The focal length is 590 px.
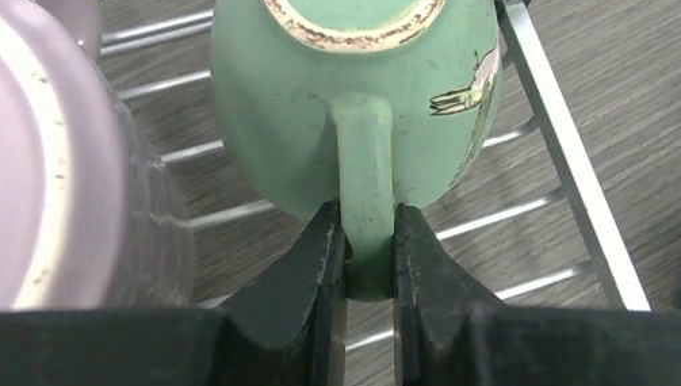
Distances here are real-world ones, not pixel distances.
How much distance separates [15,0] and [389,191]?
0.079 metres

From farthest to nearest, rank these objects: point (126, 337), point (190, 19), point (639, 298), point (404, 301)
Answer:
1. point (190, 19)
2. point (639, 298)
3. point (404, 301)
4. point (126, 337)

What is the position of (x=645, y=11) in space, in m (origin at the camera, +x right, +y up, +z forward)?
(0.136, 0.081, 0.247)

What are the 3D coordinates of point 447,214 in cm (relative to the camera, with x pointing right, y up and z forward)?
(4.2, -0.8, 22.6)

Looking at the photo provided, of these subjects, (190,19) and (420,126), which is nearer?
(420,126)

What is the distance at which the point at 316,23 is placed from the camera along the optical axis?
11.1 centimetres

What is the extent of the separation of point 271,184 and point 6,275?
0.064 meters

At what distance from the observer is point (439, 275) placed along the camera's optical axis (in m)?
0.098

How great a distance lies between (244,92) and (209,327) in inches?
3.82

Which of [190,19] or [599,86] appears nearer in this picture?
[190,19]

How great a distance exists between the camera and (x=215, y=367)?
41mm

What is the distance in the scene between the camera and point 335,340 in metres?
0.111

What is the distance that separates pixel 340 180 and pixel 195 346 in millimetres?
87

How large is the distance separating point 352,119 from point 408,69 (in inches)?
0.60

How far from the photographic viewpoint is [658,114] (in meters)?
0.236

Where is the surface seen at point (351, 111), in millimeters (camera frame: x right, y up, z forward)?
(2, 17, 120)

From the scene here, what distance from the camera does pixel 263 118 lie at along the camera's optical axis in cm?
13.1

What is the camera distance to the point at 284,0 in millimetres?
112

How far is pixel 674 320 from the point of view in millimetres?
34

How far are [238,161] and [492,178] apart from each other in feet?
0.383

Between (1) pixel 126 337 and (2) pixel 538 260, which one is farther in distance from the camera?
(2) pixel 538 260

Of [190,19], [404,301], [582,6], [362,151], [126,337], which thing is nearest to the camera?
[126,337]

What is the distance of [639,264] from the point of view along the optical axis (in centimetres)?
22.2
